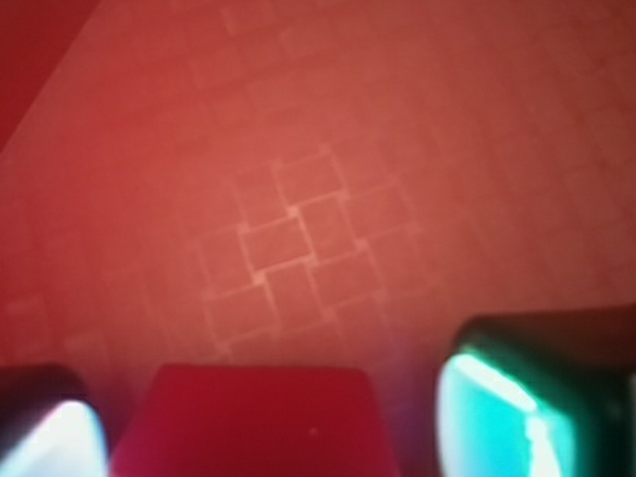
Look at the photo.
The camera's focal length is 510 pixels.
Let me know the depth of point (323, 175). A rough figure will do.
It's 8 cm away.
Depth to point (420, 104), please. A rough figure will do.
Roughly 9 cm.
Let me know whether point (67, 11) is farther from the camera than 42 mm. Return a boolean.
true
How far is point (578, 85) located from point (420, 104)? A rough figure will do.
The distance is about 3 cm.
